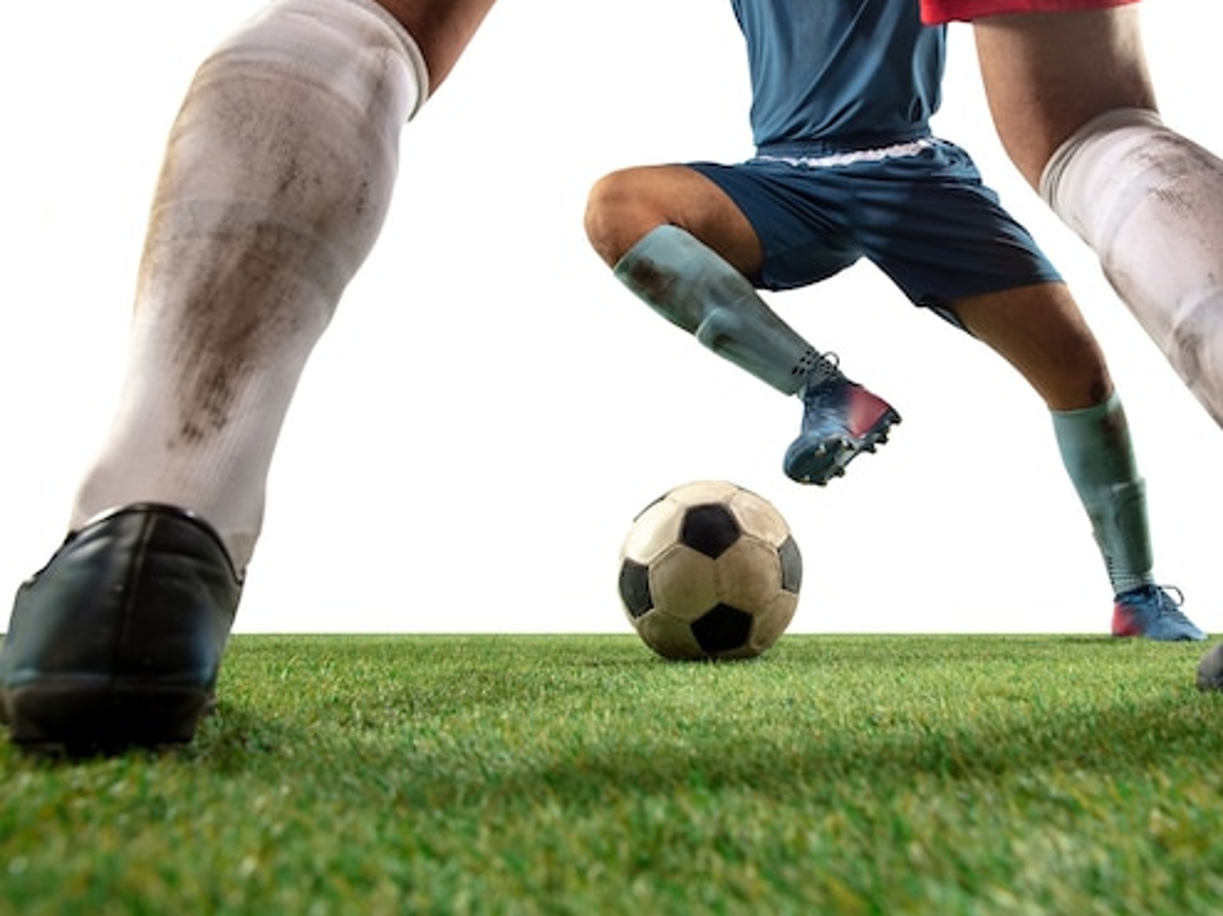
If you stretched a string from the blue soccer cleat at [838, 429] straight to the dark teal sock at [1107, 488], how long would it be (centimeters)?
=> Approximately 53.6 cm
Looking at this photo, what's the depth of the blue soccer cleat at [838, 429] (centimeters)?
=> Approximately 250.4 cm
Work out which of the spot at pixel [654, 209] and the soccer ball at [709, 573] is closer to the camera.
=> The soccer ball at [709, 573]
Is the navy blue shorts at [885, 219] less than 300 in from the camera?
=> Yep
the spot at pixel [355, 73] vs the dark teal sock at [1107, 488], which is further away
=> The dark teal sock at [1107, 488]
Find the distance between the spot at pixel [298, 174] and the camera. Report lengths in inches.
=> Approximately 54.8 in
